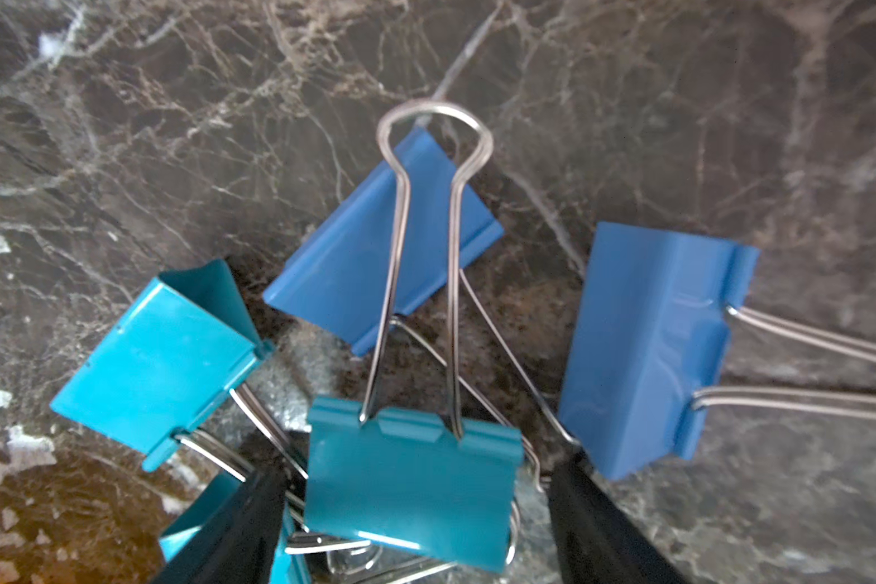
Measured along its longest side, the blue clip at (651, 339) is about 0.050 m.
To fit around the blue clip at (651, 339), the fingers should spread 0.035 m.
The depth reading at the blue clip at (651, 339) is 0.075 m.
